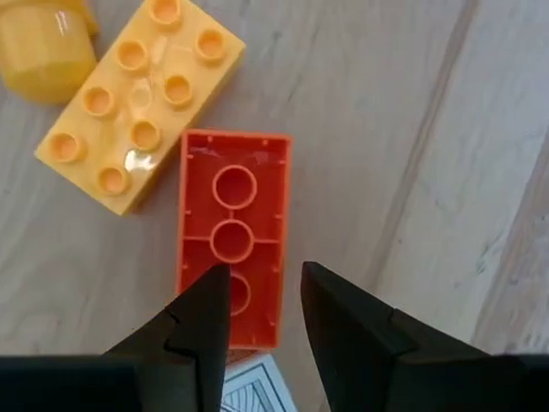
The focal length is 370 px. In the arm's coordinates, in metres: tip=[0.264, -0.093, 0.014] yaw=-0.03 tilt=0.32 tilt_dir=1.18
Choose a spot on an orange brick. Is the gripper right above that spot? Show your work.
Orange brick: at (233, 247)
Going straight down, the gripper lands at: (261, 273)
Gap right in the picture ≈ -0.008 m
Gap up in the picture ≈ 0.008 m
Picture right, in the arm's axes = (cos(yaw), sin(yaw)) = (cos(-0.03), sin(-0.03)) = (1.000, -0.030)
Picture up, in the arm's axes = (-sin(yaw), cos(yaw)) = (0.030, 1.000)
Move = gap right * picture right + gap up * picture up = -0.008 * (1.000, -0.030) + 0.008 * (0.030, 1.000) = (-0.008, 0.008) m
Target = tip + move = (0.264, -0.093) + (-0.008, 0.008) = (0.256, -0.085) m
Length of the move = sqrt((-0.008)^2 + 0.008^2) = 0.011 m
Lined up (within 0.02 m)? 0.011 < 0.02, so yes
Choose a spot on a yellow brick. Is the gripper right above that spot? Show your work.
Yellow brick: at (140, 103)
Going straight down, the gripper lands at: (261, 273)
Gap right in the picture ≈ -0.035 m
Gap up in the picture ≈ 0.050 m
Picture right, in the arm's axes = (cos(yaw), sin(yaw)) = (cos(-0.03), sin(-0.03)) = (1.000, -0.030)
Picture up, in the arm's axes = (-sin(yaw), cos(yaw)) = (0.030, 1.000)
Move = gap right * picture right + gap up * picture up = -0.035 * (1.000, -0.030) + 0.050 * (0.030, 1.000) = (-0.034, 0.051) m
Target = tip + move = (0.264, -0.093) + (-0.034, 0.051) = (0.230, -0.042) m
Length of the move = sqrt((-0.034)^2 + 0.051^2) = 0.061 m
Lined up (within 0.02 m)? 0.061 >= 0.02, so no
